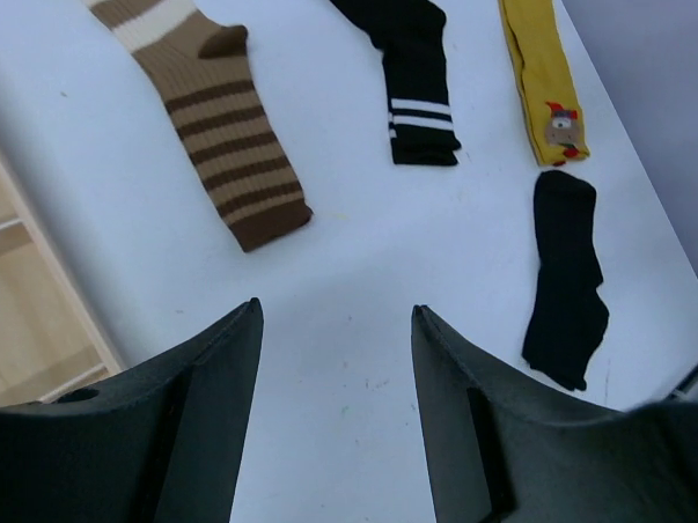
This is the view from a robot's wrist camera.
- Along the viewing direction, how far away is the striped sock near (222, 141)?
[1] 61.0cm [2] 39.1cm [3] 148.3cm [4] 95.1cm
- [2] 39.1cm
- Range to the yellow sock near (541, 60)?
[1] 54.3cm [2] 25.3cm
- [1] 54.3cm
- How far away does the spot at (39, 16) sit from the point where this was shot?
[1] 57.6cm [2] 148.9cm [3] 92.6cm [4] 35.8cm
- [4] 35.8cm
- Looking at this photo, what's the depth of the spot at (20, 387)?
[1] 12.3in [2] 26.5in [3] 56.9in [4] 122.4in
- [1] 12.3in
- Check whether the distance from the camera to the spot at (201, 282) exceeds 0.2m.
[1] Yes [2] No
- [1] Yes
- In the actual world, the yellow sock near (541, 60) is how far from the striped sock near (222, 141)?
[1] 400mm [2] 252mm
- [1] 400mm
